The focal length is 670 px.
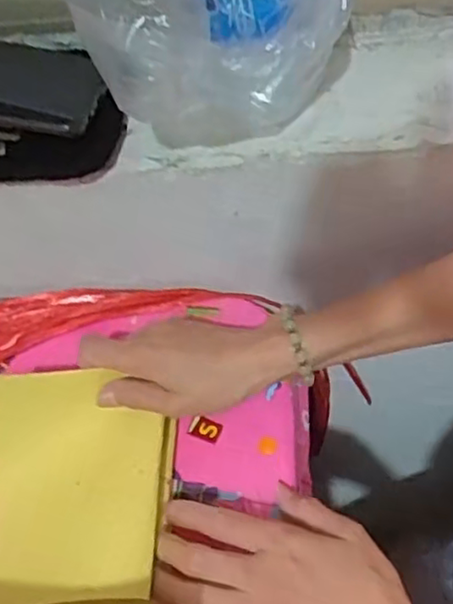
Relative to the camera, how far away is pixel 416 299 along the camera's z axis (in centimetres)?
41.2

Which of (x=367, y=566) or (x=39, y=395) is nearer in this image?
(x=367, y=566)

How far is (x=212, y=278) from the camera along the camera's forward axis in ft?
1.81

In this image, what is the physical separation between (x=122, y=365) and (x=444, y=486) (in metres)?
0.71

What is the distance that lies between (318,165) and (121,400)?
20.4 centimetres

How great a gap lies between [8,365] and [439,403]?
46.7 centimetres

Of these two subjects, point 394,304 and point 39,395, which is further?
point 39,395

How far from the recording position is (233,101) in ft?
1.37

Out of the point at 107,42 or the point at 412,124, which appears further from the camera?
the point at 412,124

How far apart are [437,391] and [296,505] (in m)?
0.37

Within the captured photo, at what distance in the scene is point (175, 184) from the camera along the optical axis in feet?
1.51

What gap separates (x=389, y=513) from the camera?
1024 millimetres

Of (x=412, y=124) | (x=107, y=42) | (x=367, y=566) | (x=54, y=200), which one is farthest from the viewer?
(x=54, y=200)

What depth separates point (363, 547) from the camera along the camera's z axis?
389 mm

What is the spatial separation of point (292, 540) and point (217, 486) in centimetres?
8.2

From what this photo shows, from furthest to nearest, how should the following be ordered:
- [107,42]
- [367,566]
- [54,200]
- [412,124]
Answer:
[54,200] > [412,124] > [367,566] > [107,42]

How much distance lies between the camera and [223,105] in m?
0.42

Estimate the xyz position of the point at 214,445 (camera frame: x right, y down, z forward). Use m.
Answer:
(-0.007, 0.101, 0.475)

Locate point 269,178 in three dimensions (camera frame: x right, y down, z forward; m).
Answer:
(0.030, -0.082, 0.451)

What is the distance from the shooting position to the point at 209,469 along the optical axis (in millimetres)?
466

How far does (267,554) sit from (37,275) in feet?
0.96

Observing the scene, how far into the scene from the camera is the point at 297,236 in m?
0.50

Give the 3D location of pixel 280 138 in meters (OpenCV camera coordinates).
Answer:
(0.037, -0.107, 0.444)
